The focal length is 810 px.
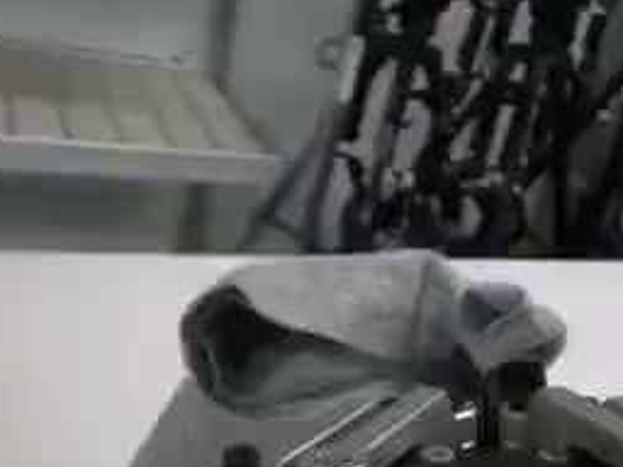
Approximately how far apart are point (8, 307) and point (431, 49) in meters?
0.849

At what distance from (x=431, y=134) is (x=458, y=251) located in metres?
0.346

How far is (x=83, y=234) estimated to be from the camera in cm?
136.2

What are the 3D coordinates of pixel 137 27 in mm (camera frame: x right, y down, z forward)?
(-264, -319, 1274)

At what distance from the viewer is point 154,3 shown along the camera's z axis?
4.150 feet

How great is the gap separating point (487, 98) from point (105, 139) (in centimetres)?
59.2

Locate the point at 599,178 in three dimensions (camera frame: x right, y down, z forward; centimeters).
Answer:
(58.8, -11.0, 157.0)

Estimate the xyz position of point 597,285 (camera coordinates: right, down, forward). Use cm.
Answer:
(27.7, 5.1, 75.1)

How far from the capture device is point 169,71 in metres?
1.298

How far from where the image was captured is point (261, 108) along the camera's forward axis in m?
1.357

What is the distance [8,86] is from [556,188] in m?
0.978

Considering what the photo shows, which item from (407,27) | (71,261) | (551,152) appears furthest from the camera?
(551,152)

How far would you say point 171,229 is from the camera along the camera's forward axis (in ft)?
4.645

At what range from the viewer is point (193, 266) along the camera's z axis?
61.8 cm

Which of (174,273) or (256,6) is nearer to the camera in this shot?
(174,273)

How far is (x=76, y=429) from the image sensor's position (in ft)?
1.432

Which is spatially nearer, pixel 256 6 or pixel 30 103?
pixel 30 103

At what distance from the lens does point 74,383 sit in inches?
18.46

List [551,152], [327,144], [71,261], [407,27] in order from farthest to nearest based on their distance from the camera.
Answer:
[551,152], [407,27], [327,144], [71,261]

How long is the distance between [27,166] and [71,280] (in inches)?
16.12

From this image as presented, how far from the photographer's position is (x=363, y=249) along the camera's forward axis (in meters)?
1.258

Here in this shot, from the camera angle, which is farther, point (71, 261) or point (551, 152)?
point (551, 152)

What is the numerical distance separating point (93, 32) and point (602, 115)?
1.051m
